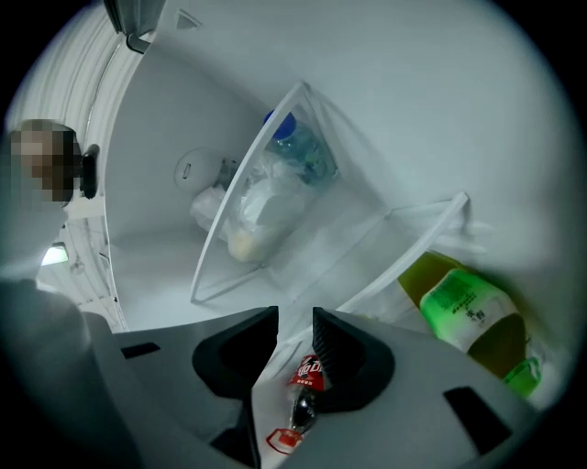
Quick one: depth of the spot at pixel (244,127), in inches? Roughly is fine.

About 11 in.

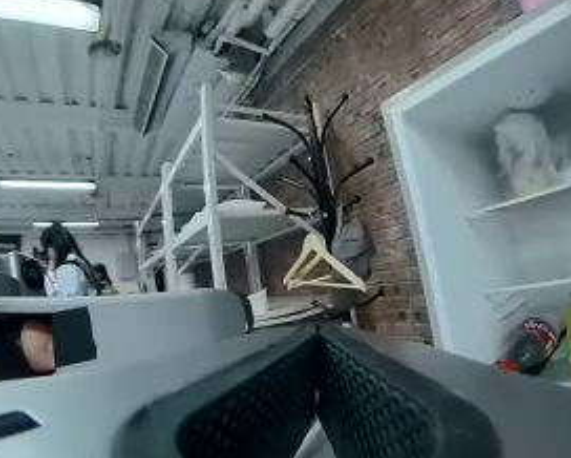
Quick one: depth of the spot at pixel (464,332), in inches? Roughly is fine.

About 22 in.

